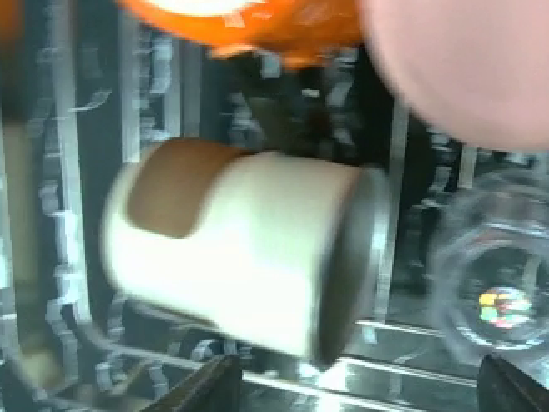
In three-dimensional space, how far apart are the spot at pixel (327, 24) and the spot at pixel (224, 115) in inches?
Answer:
About 4.6 inches
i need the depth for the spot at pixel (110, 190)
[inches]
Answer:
About 13.7 inches
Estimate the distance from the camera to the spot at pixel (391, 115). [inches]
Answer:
About 11.3 inches
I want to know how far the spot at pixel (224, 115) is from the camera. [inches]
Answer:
About 12.5 inches
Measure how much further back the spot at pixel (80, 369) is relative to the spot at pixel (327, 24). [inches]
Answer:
About 6.7 inches
